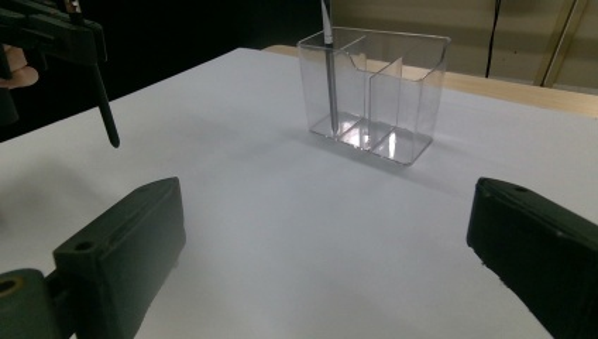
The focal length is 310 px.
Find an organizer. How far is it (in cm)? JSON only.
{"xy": [373, 78], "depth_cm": 25.3}
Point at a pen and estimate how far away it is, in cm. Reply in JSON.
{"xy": [329, 44], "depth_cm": 27.9}
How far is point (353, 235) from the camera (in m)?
0.232
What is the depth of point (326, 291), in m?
0.199
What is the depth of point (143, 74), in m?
0.929
